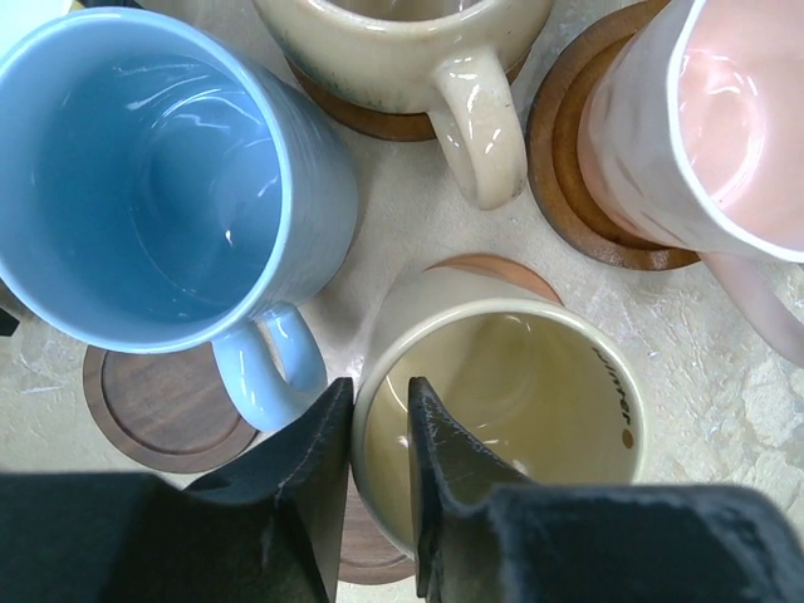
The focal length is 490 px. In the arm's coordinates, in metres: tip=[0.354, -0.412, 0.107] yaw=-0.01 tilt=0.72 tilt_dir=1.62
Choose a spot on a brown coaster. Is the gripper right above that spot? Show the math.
Brown coaster: at (570, 210)
Where the gripper would land: (381, 387)
Error right in the picture ≈ 0.074 m
Error up in the picture ≈ 0.059 m
Picture right, in the arm's axes = (cos(yaw), sin(yaw)) = (cos(-0.01), sin(-0.01)) = (1.000, -0.010)
Picture up, in the arm's axes = (-sin(yaw), cos(yaw)) = (0.010, 1.000)
Move = error right · picture right + error up · picture up = 0.074 · (1.000, -0.010) + 0.059 · (0.010, 1.000) = (0.075, 0.058) m
Target = tip + move = (0.354, -0.412) + (0.075, 0.058) = (0.429, -0.354) m
Length of the move = √(0.075² + 0.058²) = 0.095 m
Lined up (within 0.02 m)? 0.095 ≥ 0.02, so no
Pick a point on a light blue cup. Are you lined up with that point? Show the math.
Light blue cup: at (180, 189)
Where the gripper would land: (381, 387)
Error right in the picture ≈ -0.093 m
Error up in the picture ≈ 0.067 m
Picture right, in the arm's axes = (cos(yaw), sin(yaw)) = (cos(-0.01), sin(-0.01)) = (1.000, -0.010)
Picture up, in the arm's axes = (-sin(yaw), cos(yaw)) = (0.010, 1.000)
Move = error right · picture right + error up · picture up = -0.093 · (1.000, -0.010) + 0.067 · (0.010, 1.000) = (-0.092, 0.068) m
Target = tip + move = (0.354, -0.412) + (-0.092, 0.068) = (0.262, -0.344) m
Length of the move = √((-0.092)² + 0.068²) = 0.114 m
Lined up (within 0.02 m)? 0.114 ≥ 0.02, so no
